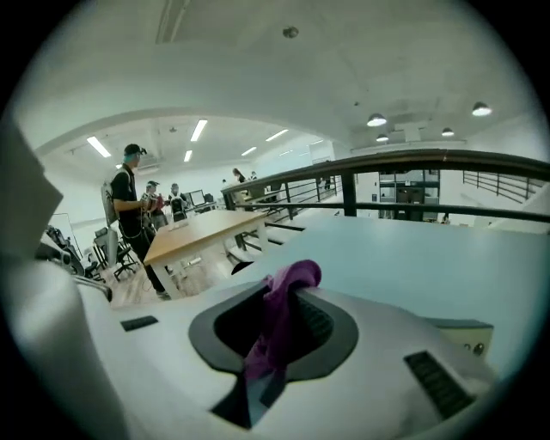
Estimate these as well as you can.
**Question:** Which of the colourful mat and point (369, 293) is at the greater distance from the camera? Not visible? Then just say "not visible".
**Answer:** not visible

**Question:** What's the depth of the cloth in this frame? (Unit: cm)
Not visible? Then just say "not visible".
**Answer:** 8

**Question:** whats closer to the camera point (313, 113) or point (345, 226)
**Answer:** point (345, 226)

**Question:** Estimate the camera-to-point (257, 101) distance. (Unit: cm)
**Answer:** 181

